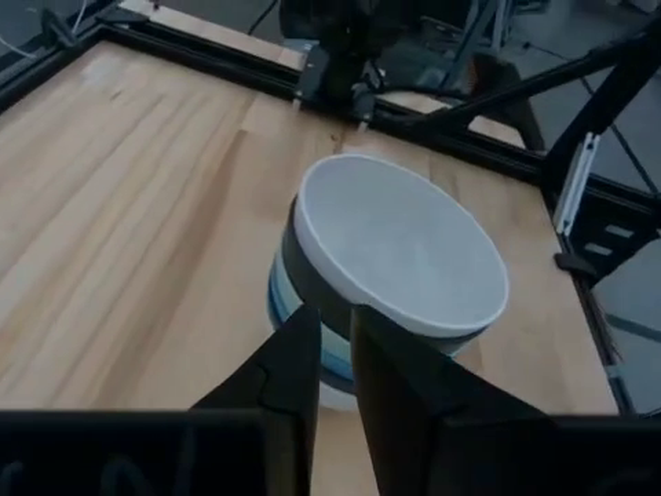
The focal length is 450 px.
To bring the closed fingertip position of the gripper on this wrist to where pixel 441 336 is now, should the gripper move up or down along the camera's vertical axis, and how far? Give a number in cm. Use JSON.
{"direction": "down", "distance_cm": 3.0}

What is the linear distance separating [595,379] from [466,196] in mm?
300

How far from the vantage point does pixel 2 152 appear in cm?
45.5

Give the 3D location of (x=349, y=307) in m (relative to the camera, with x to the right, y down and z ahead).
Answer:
(0.010, 0.034, 0.252)

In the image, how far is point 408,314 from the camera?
242 mm

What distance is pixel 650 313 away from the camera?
82.88 inches

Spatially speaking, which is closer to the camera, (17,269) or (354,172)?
(354,172)

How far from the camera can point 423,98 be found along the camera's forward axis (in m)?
0.860

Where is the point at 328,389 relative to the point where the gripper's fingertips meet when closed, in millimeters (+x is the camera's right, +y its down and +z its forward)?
(-4, 77, 198)

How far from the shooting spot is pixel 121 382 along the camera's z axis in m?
0.330

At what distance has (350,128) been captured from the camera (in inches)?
28.31

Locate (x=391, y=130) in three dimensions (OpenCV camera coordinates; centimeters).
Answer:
(9.9, -19.2, 73.7)

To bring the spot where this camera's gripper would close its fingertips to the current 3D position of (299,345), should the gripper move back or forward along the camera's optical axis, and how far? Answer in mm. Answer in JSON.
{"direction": "back", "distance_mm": 29}

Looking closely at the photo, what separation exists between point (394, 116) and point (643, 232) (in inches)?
18.75

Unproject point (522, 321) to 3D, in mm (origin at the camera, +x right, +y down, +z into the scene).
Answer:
(220, 85, 525)

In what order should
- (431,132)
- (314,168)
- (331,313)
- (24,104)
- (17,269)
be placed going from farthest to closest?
1. (431,132)
2. (24,104)
3. (17,269)
4. (314,168)
5. (331,313)

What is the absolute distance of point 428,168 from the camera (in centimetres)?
70.6

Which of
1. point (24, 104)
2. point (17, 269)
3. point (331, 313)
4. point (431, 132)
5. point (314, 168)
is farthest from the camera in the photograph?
point (431, 132)

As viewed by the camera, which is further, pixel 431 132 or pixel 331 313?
pixel 431 132

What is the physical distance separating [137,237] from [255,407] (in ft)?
1.361

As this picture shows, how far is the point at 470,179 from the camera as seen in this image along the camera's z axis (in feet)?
2.370

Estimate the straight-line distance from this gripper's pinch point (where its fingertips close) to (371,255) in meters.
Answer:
0.234

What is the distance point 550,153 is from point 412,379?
0.759 m

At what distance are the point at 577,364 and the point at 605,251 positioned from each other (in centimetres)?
41.0

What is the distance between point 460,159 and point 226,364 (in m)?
0.553

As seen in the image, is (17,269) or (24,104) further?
(24,104)

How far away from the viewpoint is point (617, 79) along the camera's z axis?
62.8 centimetres
